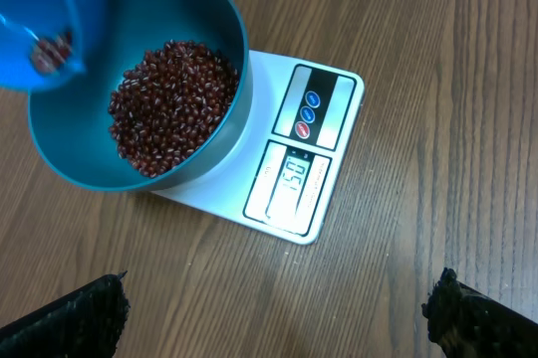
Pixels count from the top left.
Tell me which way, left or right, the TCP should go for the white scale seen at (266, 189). left
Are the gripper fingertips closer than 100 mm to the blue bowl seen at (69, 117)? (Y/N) N
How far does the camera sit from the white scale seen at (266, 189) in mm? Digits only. 266
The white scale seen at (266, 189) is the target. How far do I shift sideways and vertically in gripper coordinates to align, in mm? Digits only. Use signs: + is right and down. -14, 52
